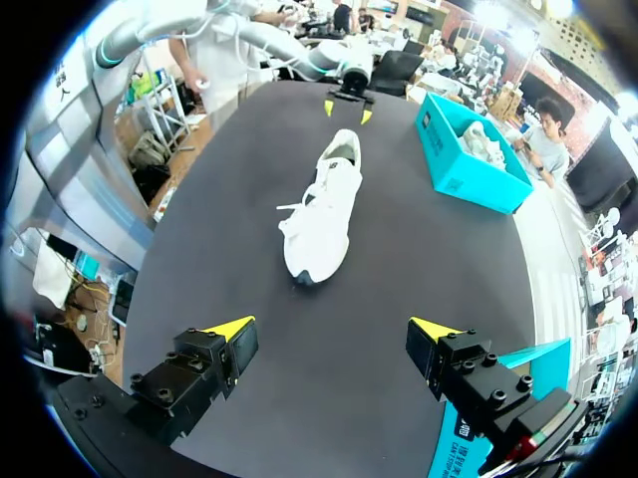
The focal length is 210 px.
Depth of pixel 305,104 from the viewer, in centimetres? 61.4 cm.
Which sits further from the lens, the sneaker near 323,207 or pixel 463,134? Pixel 463,134.
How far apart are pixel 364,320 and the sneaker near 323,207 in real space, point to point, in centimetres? 19.2 cm.
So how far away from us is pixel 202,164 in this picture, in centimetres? 44.6 cm.
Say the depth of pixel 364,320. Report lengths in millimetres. 327 mm.
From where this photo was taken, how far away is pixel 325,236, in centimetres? 30.2 cm.
